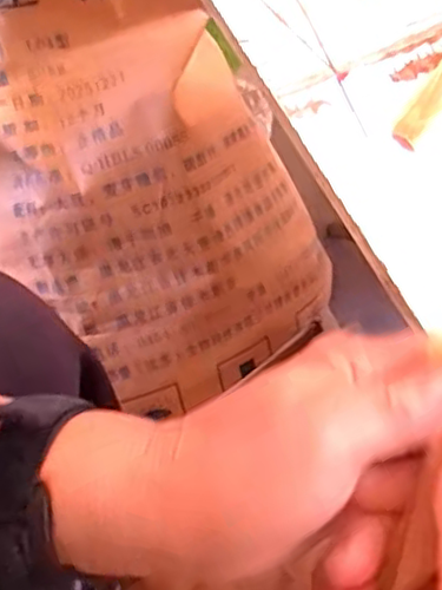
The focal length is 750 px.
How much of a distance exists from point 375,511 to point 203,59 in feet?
1.479

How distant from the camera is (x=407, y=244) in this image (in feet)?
1.204

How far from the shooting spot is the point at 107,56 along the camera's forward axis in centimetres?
58.6

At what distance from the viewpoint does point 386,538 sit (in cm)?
25.0

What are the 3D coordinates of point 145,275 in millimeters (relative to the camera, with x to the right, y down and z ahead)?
(-60, -17, 606)

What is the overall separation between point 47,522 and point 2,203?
16.07 inches

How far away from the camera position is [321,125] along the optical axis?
1.279ft

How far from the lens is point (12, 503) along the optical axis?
0.252 m

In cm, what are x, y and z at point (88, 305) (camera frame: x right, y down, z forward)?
(-10.5, 0.6, 60.7)

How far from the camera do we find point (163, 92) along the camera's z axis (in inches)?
22.26

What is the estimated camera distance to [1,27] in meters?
0.562

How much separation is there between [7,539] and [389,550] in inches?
4.83

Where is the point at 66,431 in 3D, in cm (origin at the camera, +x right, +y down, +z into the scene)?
(-5.1, 4.4, 25.7)

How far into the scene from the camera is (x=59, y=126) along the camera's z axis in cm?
57.5

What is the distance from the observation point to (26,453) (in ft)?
0.829
